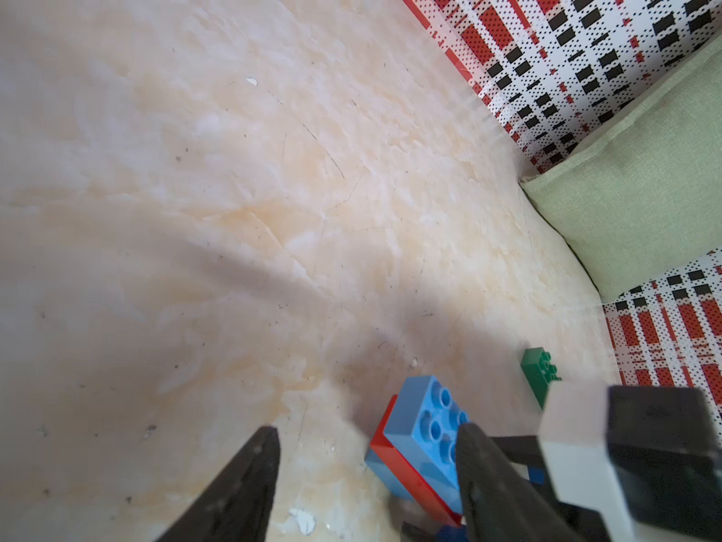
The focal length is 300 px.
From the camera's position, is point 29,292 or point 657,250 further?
point 657,250

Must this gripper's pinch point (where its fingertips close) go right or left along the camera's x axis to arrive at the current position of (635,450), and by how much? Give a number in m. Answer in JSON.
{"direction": "right", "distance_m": 0.082}

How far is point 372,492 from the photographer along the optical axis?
7.14 inches

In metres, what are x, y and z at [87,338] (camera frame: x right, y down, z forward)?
(-0.106, 0.024, 0.120)

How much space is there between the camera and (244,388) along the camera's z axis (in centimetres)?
15.2

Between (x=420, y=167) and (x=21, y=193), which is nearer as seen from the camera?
(x=21, y=193)

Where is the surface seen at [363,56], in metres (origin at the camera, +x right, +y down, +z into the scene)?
(0.003, -0.206, 0.311)

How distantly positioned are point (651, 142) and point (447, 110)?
306mm

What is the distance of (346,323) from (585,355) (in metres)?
0.498

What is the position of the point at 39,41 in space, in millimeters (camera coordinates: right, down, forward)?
(-143, -95, 137)

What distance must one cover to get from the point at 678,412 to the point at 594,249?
60.0 centimetres

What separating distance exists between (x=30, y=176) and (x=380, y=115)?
25.8 centimetres

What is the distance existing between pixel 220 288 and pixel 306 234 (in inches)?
2.58

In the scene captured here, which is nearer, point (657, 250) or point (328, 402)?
point (328, 402)

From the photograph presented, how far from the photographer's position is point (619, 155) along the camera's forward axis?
1.483ft

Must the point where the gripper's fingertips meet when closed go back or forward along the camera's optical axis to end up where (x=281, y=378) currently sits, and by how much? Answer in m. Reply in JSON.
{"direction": "forward", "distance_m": 0.069}

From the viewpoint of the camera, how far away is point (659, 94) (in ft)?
1.397

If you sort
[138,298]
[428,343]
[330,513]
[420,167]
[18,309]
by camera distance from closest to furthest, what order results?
[18,309], [138,298], [330,513], [428,343], [420,167]

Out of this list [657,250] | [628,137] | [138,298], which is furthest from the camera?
[657,250]

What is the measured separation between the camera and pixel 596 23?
1.469 ft

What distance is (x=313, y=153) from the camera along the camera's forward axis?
22.7cm

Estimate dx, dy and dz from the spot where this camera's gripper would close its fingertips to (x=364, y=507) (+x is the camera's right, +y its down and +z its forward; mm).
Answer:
(0, 77, 79)

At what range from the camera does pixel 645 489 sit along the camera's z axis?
0.092m

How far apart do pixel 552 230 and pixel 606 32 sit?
0.296 metres

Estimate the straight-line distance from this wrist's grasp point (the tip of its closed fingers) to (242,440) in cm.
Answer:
8.0

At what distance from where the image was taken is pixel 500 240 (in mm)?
406

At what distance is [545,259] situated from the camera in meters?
0.505
